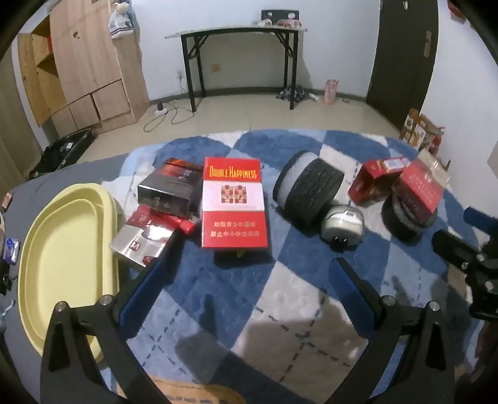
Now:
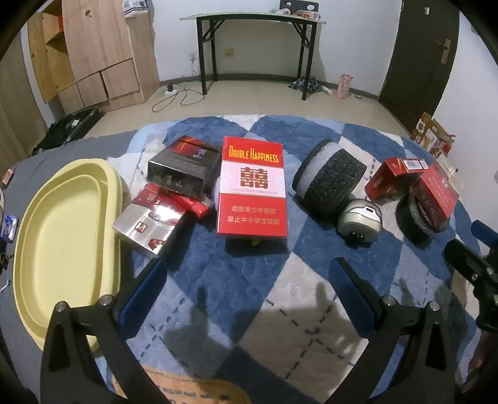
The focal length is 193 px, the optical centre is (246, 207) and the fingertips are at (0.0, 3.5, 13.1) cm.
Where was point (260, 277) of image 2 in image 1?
[248, 287]
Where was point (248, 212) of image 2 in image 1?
[230, 226]
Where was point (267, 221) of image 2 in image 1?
[247, 234]
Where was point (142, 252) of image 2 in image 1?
[138, 269]
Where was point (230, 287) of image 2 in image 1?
[220, 297]
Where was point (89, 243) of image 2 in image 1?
[88, 262]
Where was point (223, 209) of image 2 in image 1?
[206, 225]
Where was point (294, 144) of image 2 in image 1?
[276, 157]
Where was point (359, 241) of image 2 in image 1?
[343, 245]
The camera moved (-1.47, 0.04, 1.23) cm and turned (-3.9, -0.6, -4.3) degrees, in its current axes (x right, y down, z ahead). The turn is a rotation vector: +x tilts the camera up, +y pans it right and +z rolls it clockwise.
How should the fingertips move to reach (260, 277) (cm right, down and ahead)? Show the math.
Same point in image 1: (248, 287)
Lens distortion: too large to triangulate
Depth by eye ≈ 17.0 cm
Right of the camera ≈ 1.4 cm
Down from the camera ≈ 6.5 cm
From the fingertips = (right, down, depth) − fingertips = (1.4, 6.5, 17.0) − (0.0, 3.5, 13.1) = (1.4, 3.0, 3.9) cm
Between the fingers? no
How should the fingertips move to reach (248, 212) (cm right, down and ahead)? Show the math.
Same point in image 1: (230, 226)
Lens distortion: small
With the camera's turn undone = (230, 226) rotated by (3.9, 0.6, 4.3) degrees = (231, 212)
Disparity in x = 231 − 248 = -17 px
Pixels from centre = 231 − 246 = -15 px
Depth = (focal length × move right − pixels from centre × move ahead) ÷ disparity = (193 × (-1.47) − (-15) × 1.23) ÷ (-17) = (-283.71 − (-18.45)) ÷ (-17) = -265.26 ÷ (-17) = 15.6 cm
Right of the camera = (x − centre x) × depth ÷ focal length = (248 − 246) × 15.6 ÷ 193 = 0.2 cm
Down from the camera = (y − centre y) × depth ÷ focal length = (212 − 207) × 15.6 ÷ 193 = 0.4 cm
From the fingertips = (right, down, depth) − fingertips = (0.2, 0.4, 15.6) − (0.0, 3.5, 13.1) = (0.2, -3.1, 2.5) cm
Between the fingers? no
